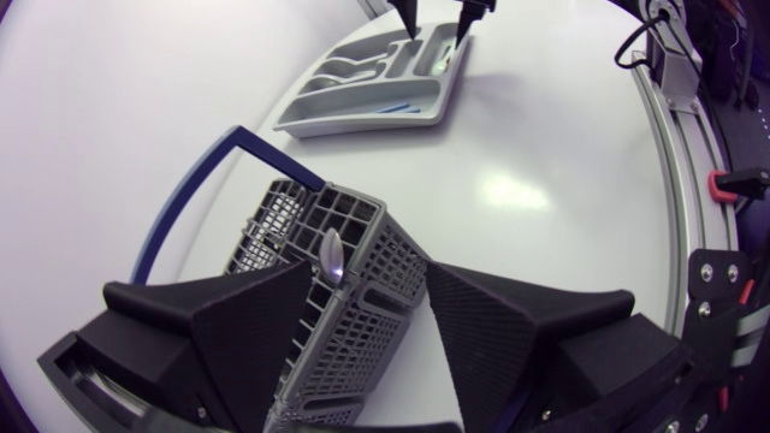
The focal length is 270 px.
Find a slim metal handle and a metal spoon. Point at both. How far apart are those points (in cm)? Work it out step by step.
Slim metal handle: pixel (238, 138), depth ≈ 15.7 cm
Metal spoon: pixel (330, 251), depth ≈ 15.3 cm
Difference across the image ≈ 9.2 cm
Depth difference = 15.7 - 15.3 = 0.4 cm
Distance = √(difference across the image² + depth difference²) = √(9.2² + 0.4²) = 9.2 cm
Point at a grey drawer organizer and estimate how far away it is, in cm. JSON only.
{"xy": [343, 90], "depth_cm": 46.6}
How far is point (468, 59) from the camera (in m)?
0.406
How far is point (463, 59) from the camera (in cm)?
41.5
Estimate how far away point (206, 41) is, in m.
0.580
